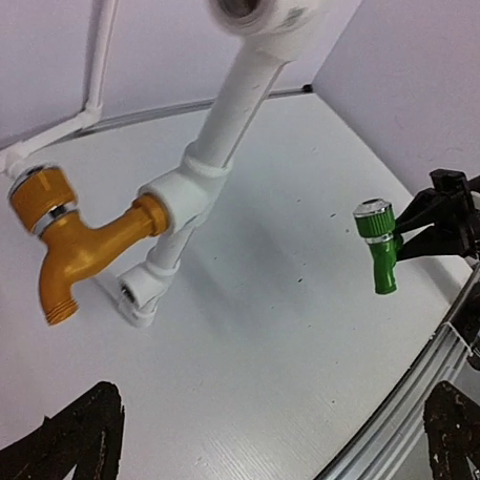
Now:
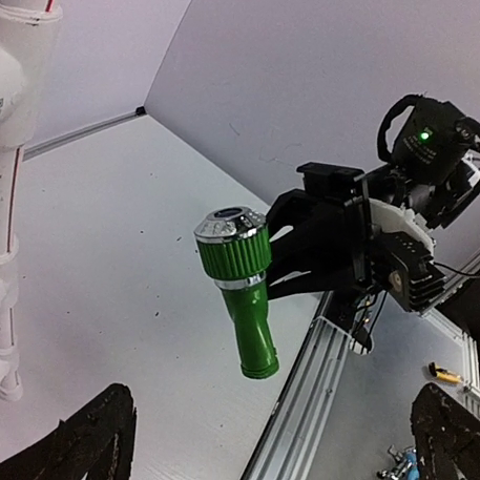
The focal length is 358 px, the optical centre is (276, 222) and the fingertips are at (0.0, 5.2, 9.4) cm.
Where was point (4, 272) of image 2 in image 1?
[212, 186]
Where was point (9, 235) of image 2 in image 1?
[233, 150]
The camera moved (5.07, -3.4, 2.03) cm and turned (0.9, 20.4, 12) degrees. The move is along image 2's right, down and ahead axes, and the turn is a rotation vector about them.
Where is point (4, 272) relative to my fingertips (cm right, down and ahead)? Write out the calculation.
Same point in image 1: (212, 186)
Lens distortion: too large to triangulate
Estimated depth ≈ 18.1 cm
Right of the camera ≈ -17.3 cm
Down from the camera ≈ 3.2 cm
Offset = (right, down, depth) - fingertips = (-17.3, 3.2, 18.1) - (0.0, 5.2, 9.4) = (-17.3, -2.0, 8.7) cm
Between the fingers? no
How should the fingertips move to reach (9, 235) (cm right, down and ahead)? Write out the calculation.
Same point in image 1: (233, 150)
Lens distortion: too large to triangulate
Estimated depth ≈ 17.2 cm
Right of the camera ≈ -15.8 cm
Down from the camera ≈ 0.8 cm
Offset = (right, down, depth) - fingertips = (-15.8, 0.8, 17.2) - (0.0, 5.2, 9.4) = (-15.8, -4.4, 7.8) cm
Between the fingers? no
